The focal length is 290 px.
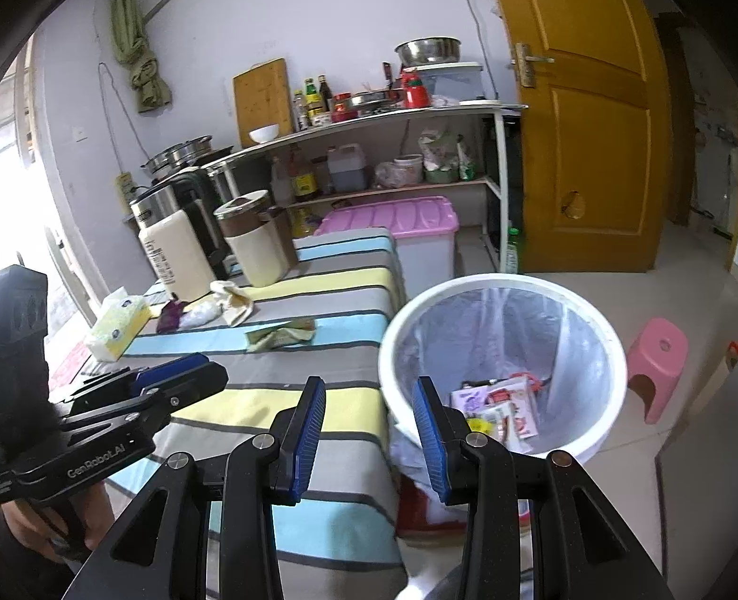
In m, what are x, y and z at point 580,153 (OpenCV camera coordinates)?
(0.826, -0.584, 0.808)

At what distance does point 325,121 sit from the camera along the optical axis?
42.63 inches

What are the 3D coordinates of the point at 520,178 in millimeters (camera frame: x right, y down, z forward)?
(618, -504, 999)

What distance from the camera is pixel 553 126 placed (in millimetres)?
782

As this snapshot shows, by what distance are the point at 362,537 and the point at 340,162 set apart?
50.69 inches

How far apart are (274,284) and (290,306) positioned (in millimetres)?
82

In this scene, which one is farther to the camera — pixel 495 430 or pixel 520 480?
pixel 495 430

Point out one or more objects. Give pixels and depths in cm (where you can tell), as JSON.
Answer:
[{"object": "pink stool", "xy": [657, 364]}, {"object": "tissue box", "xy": [115, 326]}, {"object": "pink-lidded crate", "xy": [393, 218], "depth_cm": 107.6}, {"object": "bin", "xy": [501, 279], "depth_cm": 33.0}, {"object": "loaded shelf", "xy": [369, 118], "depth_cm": 81.8}, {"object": "green wrapper", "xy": [281, 337], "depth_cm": 30.9}]

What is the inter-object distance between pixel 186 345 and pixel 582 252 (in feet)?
4.677

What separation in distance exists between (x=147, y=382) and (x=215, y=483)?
12.5 cm

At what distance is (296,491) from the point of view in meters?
0.064

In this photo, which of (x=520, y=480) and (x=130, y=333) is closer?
(x=520, y=480)

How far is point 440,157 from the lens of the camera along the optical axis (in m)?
1.091

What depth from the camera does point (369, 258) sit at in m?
0.443

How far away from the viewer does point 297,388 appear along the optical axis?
0.860 feet

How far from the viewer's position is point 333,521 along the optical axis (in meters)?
0.155

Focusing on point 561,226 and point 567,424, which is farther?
point 561,226

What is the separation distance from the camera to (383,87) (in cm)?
107.1
